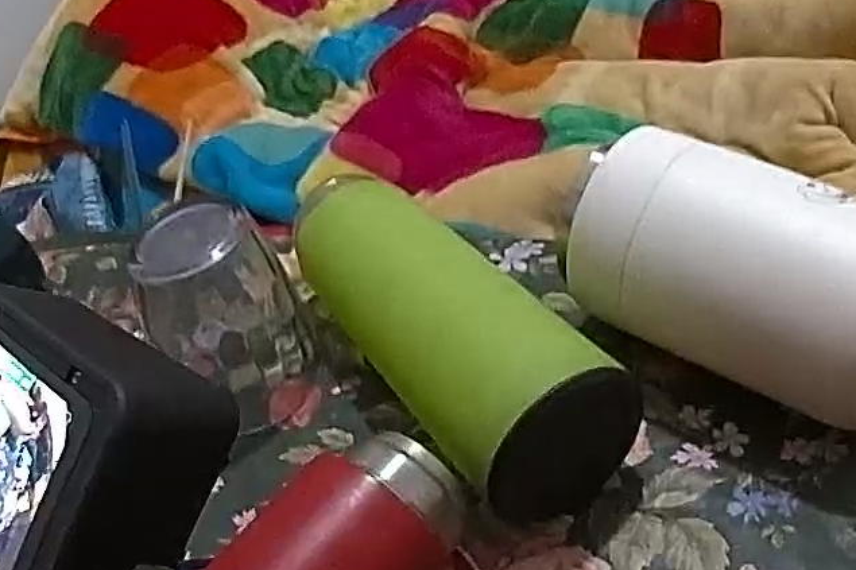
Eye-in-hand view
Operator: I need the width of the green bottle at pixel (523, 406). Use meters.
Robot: about 0.060 meters
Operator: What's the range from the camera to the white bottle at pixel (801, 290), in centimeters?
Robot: about 27.6 centimeters
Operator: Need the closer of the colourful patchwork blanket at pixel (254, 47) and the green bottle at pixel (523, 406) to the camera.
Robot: the green bottle
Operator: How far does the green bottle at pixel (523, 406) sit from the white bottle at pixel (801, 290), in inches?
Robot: about 4.1 inches
